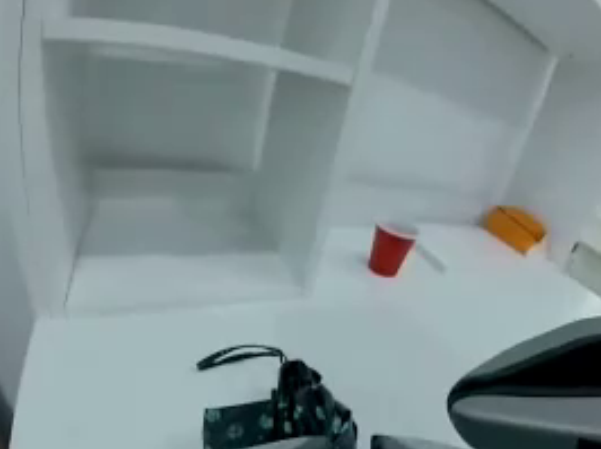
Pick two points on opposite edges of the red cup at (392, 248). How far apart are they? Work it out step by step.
True size ≈ 8.4 cm
Edge pixels: (387, 276), (398, 223)
Size in pixels = √((398 − 387)² + (276 − 223)²) = 54 px
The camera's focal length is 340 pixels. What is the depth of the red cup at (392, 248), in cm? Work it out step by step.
Depth = focal length × true size ÷ size in pixels = 340 × 8.4 ÷ 54 = 52.9 cm
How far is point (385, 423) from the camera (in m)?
0.308
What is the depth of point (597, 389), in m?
0.109
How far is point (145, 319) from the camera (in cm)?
32.6
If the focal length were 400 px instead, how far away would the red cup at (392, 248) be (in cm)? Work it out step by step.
Depth = focal length × true size ÷ size in pixels = 400 × 8.4 ÷ 54 = 62.2 cm
